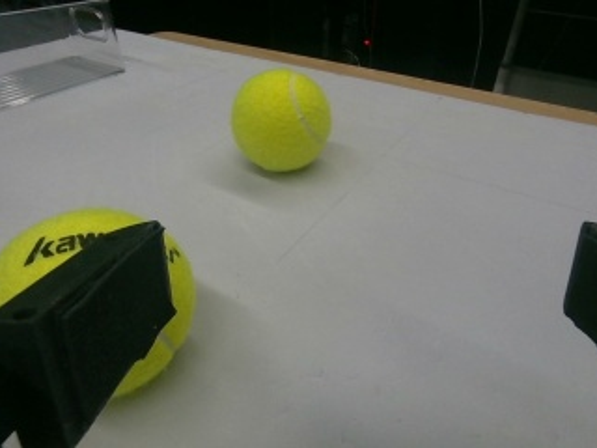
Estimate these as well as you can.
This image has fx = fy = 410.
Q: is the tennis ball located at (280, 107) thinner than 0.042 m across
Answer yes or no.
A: No
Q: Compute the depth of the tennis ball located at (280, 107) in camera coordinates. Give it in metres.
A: 0.237
